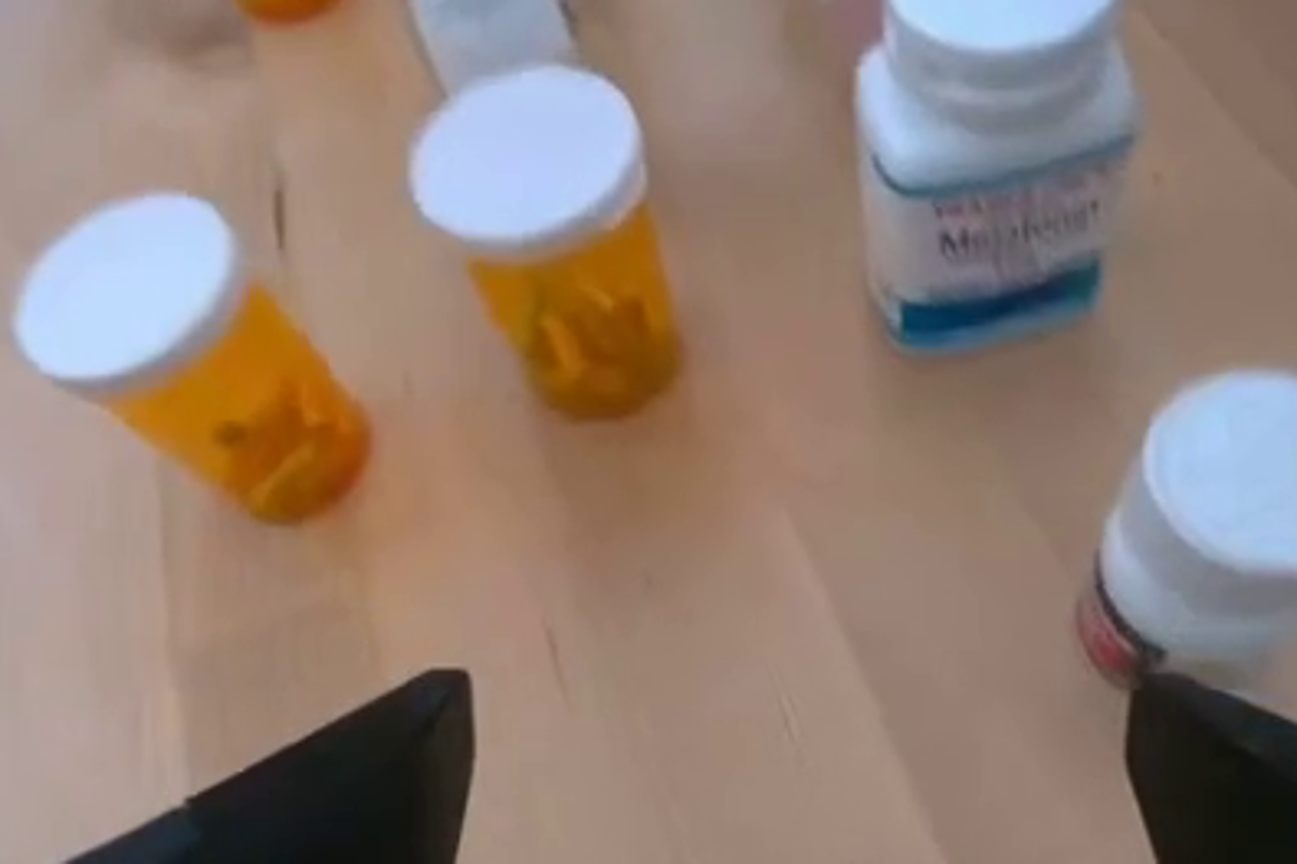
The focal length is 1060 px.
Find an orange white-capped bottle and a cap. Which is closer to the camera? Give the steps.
Orange white-capped bottle: pixel (155, 333), depth: about 19.6 cm
Cap: pixel (1259, 491), depth: about 14.8 cm
Depths: 14.8 < 19.6
Closer: cap
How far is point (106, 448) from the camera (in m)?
0.274
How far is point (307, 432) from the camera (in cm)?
23.5
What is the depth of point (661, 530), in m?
0.237
